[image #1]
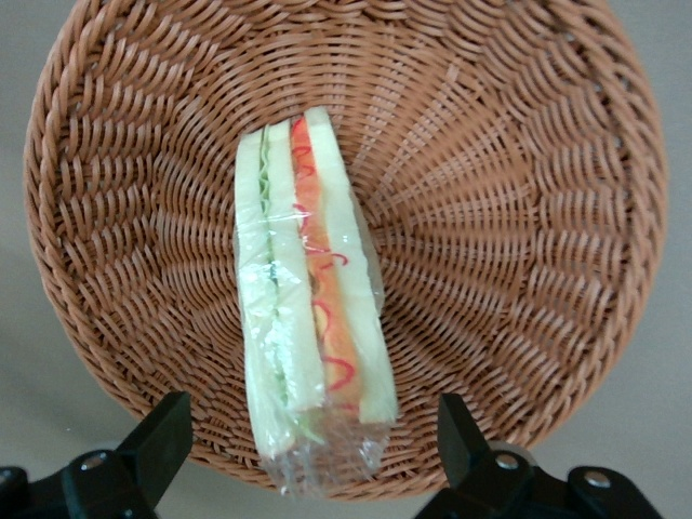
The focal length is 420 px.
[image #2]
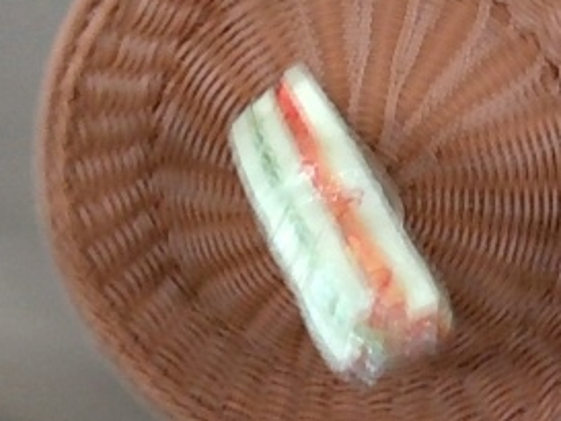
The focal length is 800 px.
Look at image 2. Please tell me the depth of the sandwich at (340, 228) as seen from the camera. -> Maybe 12.7 inches.
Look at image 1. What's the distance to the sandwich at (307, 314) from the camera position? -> Looks like 5.8 inches.
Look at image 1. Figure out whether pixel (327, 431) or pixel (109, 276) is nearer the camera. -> Pixel (327, 431) sits closer.
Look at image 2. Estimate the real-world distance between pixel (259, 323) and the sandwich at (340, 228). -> I'd say 5.2 inches.
